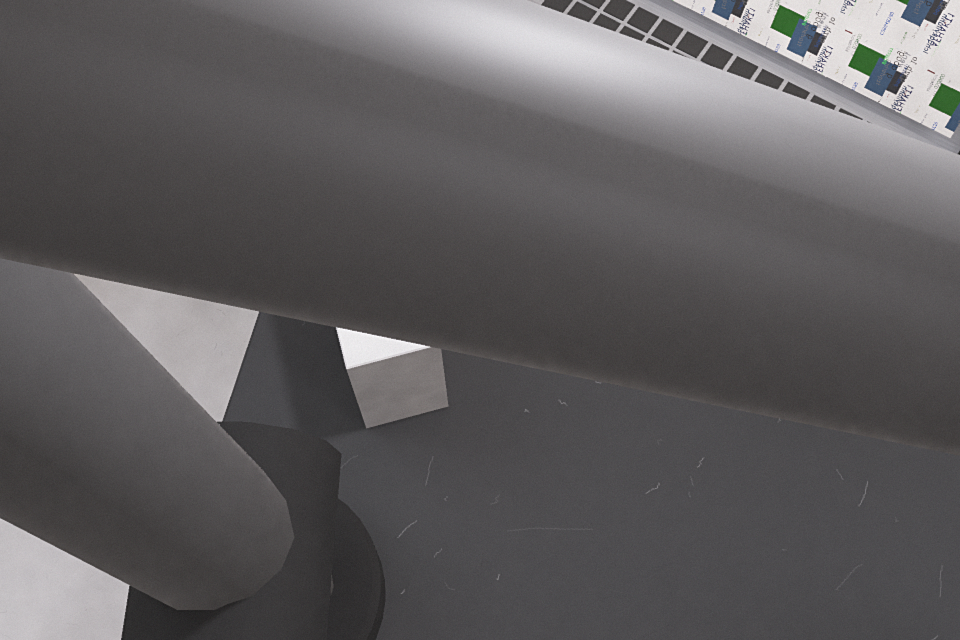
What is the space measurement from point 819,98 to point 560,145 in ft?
1.974

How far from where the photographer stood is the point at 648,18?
77.7cm

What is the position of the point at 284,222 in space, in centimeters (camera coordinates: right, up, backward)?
(-3.1, 1.6, -18.2)

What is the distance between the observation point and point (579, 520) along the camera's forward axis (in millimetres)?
649

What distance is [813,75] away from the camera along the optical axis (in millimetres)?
751

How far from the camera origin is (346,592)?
60.0 cm

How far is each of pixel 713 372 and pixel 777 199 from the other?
3.7 centimetres

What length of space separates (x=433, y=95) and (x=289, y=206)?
0.029 meters

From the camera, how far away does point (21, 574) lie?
1.429 metres

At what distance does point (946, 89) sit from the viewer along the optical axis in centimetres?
70.5

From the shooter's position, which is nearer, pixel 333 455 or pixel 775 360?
pixel 775 360

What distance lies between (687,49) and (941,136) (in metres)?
0.172

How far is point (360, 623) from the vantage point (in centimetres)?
59.3

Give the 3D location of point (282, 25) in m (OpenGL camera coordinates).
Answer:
(-0.030, 0.045, -0.175)

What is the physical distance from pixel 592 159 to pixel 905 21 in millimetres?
568

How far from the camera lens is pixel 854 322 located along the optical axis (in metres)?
0.227

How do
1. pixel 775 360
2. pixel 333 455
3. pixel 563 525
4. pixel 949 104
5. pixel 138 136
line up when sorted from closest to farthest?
pixel 138 136
pixel 775 360
pixel 333 455
pixel 563 525
pixel 949 104

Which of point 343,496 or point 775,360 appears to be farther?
point 343,496

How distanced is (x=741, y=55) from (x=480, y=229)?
619mm

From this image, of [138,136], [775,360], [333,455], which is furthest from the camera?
[333,455]

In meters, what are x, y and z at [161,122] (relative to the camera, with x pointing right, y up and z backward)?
(-0.047, 0.029, -0.169)

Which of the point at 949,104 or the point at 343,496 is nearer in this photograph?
the point at 343,496

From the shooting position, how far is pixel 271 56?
0.174 metres
